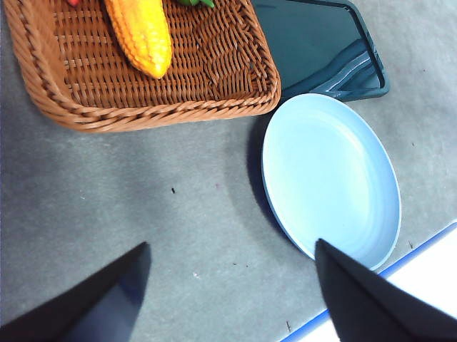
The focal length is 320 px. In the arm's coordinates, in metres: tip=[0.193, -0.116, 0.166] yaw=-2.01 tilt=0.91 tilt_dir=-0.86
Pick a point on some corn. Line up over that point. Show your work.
Corn: pixel (138, 21)
Where the gripper would land: (143, 288)
Gap right in the image ≈ -0.042 m
Gap up in the image ≈ 0.188 m
Image right, in the arm's axes = (cos(yaw), sin(yaw)) = (cos(-2.01), sin(-2.01)) = (-0.425, -0.905)
Image up, in the arm's axes = (-sin(yaw), cos(yaw)) = (0.905, -0.425)
Move = gap right × image right + gap up × image up = -0.042 × (-0.425, -0.905) + 0.188 × (0.905, -0.425) = (0.188, -0.042) m
Target = tip + move = (0.193, -0.116) + (0.188, -0.042) = (0.381, -0.158) m
Distance to move = √(0.188² + (-0.042)²) = 0.193 m
Lined up before moving (within 0.02 m)? 0.193 ≥ 0.02, so no
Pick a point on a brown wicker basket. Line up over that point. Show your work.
Brown wicker basket: pixel (223, 76)
Where the gripper would land: (143, 288)
Gap right in the image ≈ 0.045 m
Gap up in the image ≈ 0.193 m
Image right, in the arm's axes = (cos(yaw), sin(yaw)) = (cos(-2.01), sin(-2.01)) = (-0.425, -0.905)
Image up, in the arm's axes = (-sin(yaw), cos(yaw)) = (0.905, -0.425)
Move = gap right × image right + gap up × image up = 0.045 × (-0.425, -0.905) + 0.193 × (0.905, -0.425) = (0.156, -0.123) m
Target = tip + move = (0.193, -0.116) + (0.156, -0.123) = (0.349, -0.239) m
Distance to move = √(0.156² + (-0.123)²) = 0.199 m
Lined up before moving (within 0.02 m)? 0.199 ≥ 0.02, so no
